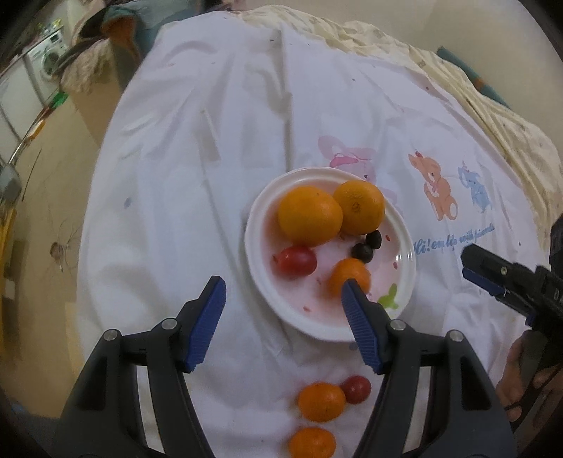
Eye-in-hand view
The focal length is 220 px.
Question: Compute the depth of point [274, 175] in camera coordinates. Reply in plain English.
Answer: Depth: 251 mm.

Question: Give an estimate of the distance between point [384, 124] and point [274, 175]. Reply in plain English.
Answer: Roughly 257 mm.

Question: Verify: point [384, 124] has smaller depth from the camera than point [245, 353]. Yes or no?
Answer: no

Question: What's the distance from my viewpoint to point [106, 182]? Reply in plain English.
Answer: Roughly 194 mm from the viewpoint.

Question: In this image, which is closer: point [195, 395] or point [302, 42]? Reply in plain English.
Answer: Closer: point [195, 395]

